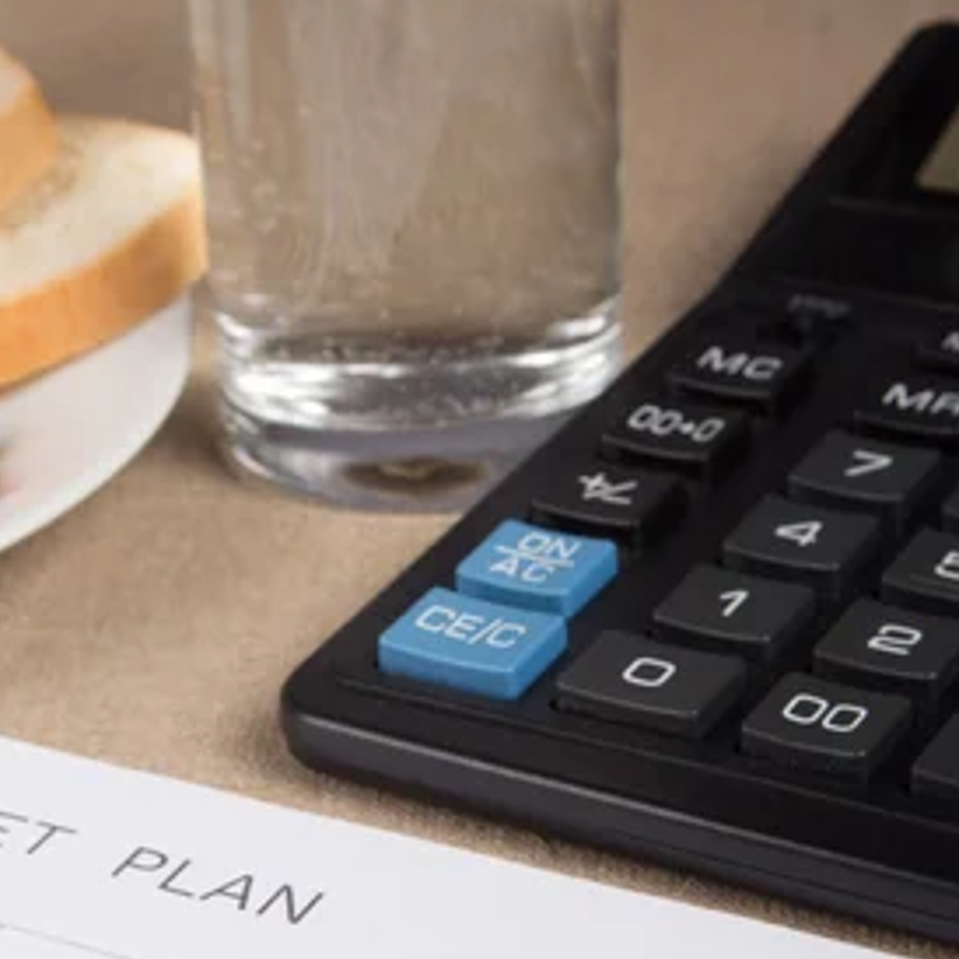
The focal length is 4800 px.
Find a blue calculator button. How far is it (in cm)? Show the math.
Location: (470, 645)
Edge pixels: (379, 638), (565, 649)
Size in the image = sqrt((565 - 379)**2 + (649 - 638)**2) = 186 px
Physical size ~ 2.2 cm
Depth = focal length * physical size / size in the image = 4800 * 2.2 / 186 = 56.8 cm
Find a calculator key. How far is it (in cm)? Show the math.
Location: (649, 684)
Edge pixels: (558, 677), (740, 691)
Size in the image = sqrt((740 - 558)**2 + (691 - 677)**2) = 183 px
Physical size ~ 2.1 cm
Depth = focal length * physical size / size in the image = 4800 * 2.1 / 183 = 55.1 cm
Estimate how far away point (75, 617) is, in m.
0.615
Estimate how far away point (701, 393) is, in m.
0.605
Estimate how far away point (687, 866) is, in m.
0.536
